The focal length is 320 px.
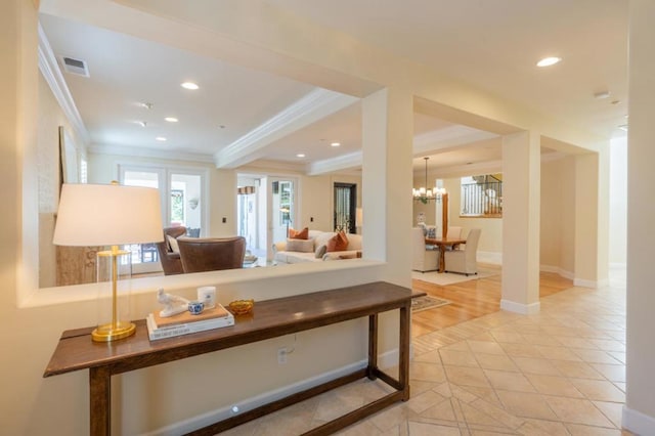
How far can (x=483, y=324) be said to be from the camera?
3.50m

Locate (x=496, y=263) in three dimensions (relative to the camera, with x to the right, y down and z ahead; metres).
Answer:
(4.27, 1.15, 7.95)

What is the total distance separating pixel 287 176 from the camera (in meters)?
8.02

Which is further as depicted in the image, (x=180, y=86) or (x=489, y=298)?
(x=489, y=298)

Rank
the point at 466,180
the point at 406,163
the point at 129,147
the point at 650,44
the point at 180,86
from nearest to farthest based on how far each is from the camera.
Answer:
the point at 650,44 → the point at 406,163 → the point at 180,86 → the point at 129,147 → the point at 466,180

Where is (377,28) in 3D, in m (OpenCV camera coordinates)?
(0.34, -1.31, 2.18)

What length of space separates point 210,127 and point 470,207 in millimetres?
7584

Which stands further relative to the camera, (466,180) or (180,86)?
(466,180)

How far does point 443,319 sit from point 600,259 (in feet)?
11.8

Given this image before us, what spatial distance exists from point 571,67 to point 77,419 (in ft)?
13.7

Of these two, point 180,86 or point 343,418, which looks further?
point 180,86

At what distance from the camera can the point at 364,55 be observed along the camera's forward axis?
2.35 m

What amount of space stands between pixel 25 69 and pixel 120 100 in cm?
246

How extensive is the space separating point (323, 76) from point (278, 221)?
6358mm

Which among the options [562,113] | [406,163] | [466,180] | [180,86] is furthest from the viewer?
[466,180]

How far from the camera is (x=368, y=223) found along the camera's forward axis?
103 inches

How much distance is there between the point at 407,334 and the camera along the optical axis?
210 cm

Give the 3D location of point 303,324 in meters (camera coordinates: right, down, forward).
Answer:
(-0.12, 0.55, 1.63)

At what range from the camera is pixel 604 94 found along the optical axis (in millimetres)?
3330

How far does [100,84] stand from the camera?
10.2 ft

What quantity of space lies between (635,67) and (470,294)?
3.68 metres

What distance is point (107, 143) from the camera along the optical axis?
5.80 meters

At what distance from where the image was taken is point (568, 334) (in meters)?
3.24
